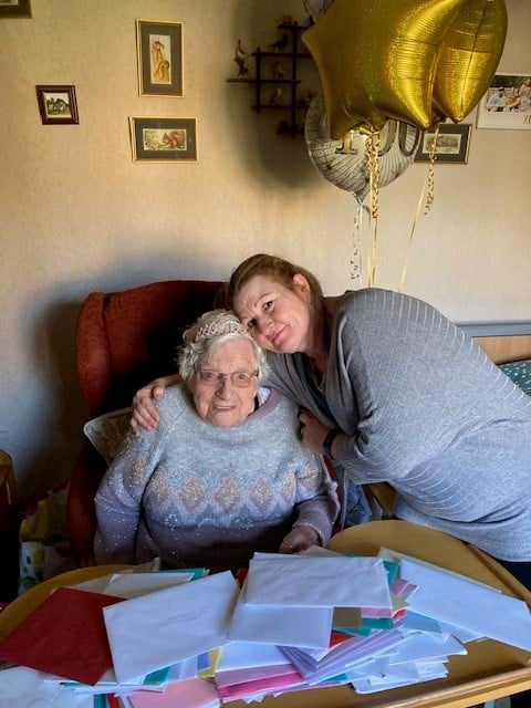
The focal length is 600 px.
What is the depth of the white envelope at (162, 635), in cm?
99.1
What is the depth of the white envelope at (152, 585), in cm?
112.7
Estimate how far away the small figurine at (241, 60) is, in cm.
197.6
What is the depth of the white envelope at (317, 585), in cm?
106.2
